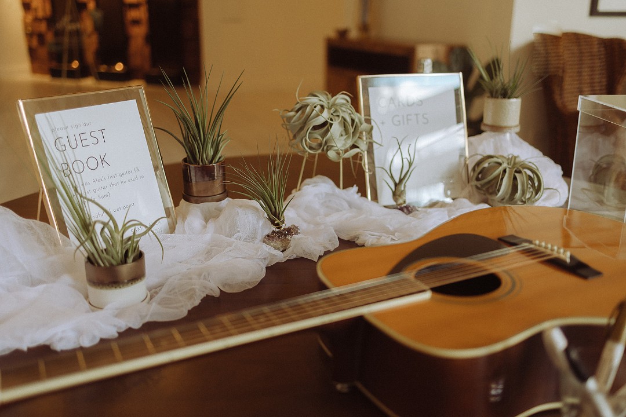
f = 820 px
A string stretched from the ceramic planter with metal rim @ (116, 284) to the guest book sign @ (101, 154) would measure 278 mm.
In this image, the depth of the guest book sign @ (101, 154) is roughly 1276 mm.
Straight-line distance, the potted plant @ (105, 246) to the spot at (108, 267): 83 mm.
